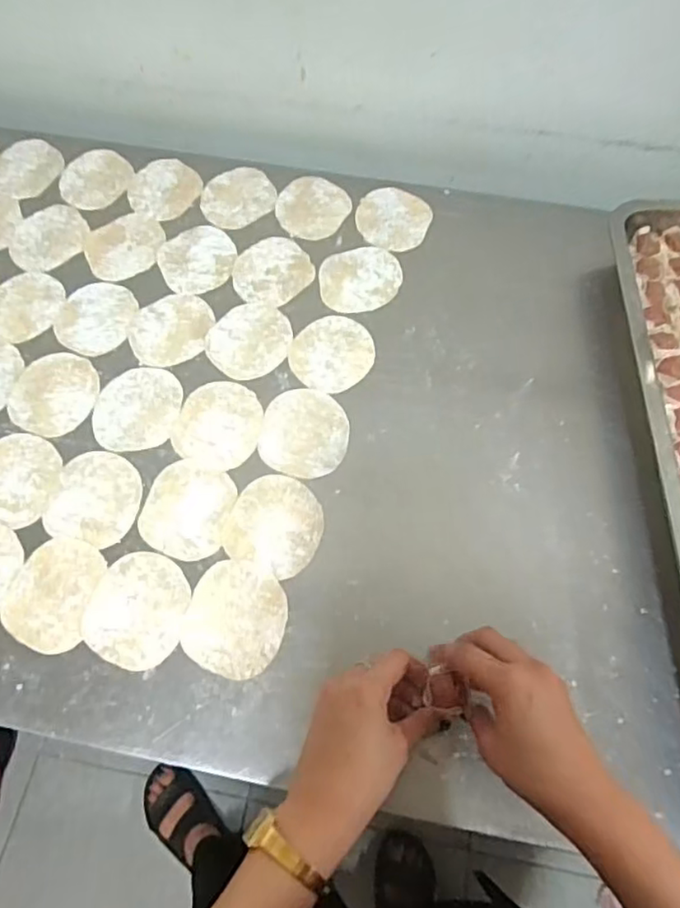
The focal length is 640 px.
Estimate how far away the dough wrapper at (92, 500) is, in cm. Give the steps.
Edge pixels: (116, 454), (78, 539)
Real size ≈ 7.8 cm
Size in the image = sqrt((116 - 78)^2 + (539 - 454)^2) = 93 px
Depth = focal length * real size / size in the image = 640 * 7.8 / 93 = 53.7 cm
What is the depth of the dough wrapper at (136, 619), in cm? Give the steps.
Edge pixels: (166, 557), (114, 665)
Real size ≈ 9.3 cm
Size in the image = sqrt((166 - 114)^2 + (665 - 557)^2) = 120 px
Depth = focal length * real size / size in the image = 640 * 9.3 / 120 = 49.6 cm
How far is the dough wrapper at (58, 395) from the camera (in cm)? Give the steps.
Edge pixels: (9, 396), (97, 396)
Real size ≈ 8.1 cm
Size in the image = 97 - 9 = 88 px
Depth = focal length * real size / size in the image = 640 * 8.1 / 88 = 58.9 cm
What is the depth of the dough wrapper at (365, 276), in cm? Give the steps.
Edge pixels: (318, 278), (403, 278)
Real size ≈ 8.6 cm
Size in the image = 403 - 318 = 85 px
Depth = focal length * real size / size in the image = 640 * 8.6 / 85 = 64.8 cm
